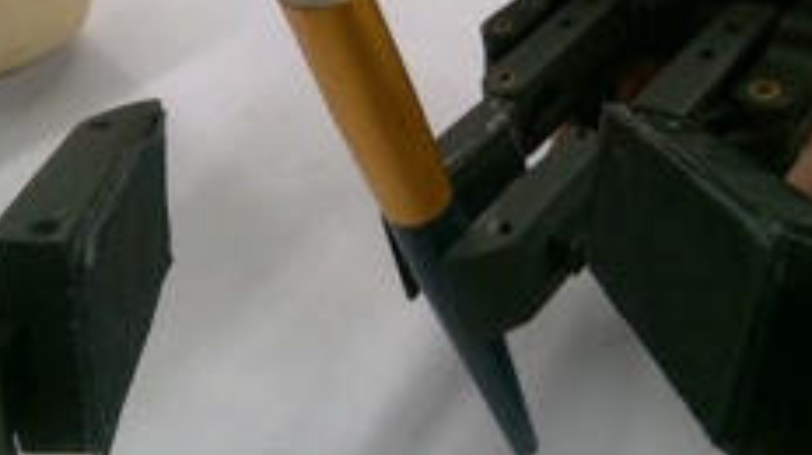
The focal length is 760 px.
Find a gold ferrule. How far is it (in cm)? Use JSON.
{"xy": [344, 36], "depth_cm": 9.7}
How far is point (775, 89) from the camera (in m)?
0.137
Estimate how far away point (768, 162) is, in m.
0.139
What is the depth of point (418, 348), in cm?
24.7
